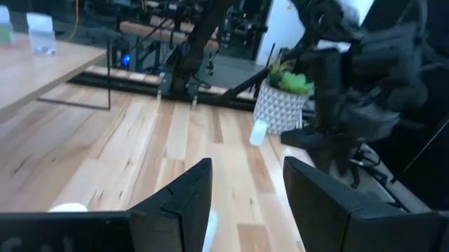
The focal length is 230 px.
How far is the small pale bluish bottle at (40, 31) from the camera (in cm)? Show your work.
Physical size ≈ 6.4 cm
Endpoints: (38, 13), (44, 53)
Size in pixels = √((44 - 38)² + (53 - 13)²) = 40 px
Distance = focal length · physical size / size in pixels = 230 · 6.4 / 40 = 36.8 cm
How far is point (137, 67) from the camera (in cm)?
206.2
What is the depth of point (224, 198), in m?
0.394
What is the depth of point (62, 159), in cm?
38.6
